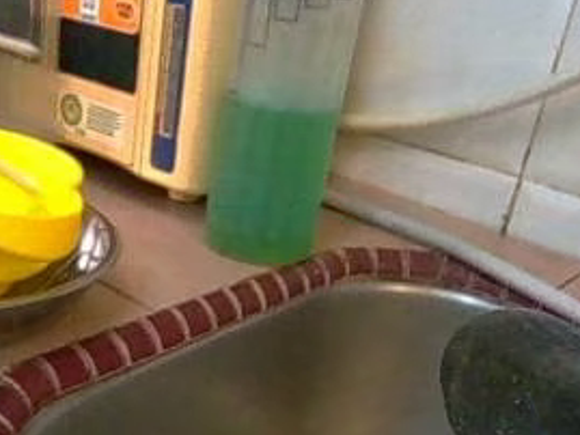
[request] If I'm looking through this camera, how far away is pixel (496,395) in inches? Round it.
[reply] 4
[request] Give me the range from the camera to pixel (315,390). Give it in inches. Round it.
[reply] 19
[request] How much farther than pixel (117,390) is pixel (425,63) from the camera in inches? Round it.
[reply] 9
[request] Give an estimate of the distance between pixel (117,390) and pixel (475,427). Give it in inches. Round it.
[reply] 11
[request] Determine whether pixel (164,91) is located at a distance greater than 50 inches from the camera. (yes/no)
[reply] no
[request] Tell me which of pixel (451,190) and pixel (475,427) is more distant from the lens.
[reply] pixel (451,190)
